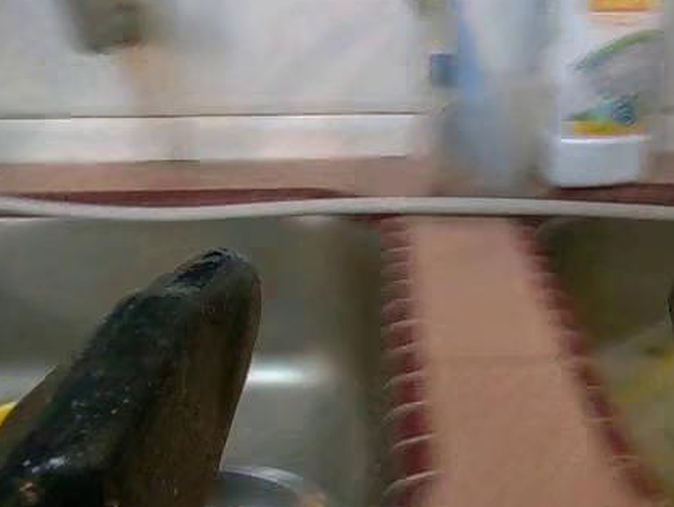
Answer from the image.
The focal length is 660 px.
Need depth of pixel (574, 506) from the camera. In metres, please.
~0.21 m
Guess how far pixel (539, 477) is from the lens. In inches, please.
~9 in
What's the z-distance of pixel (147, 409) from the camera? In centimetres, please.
~7 cm
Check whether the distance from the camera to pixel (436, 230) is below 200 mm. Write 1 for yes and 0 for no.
0
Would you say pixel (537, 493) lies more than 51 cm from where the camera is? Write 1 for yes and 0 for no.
0
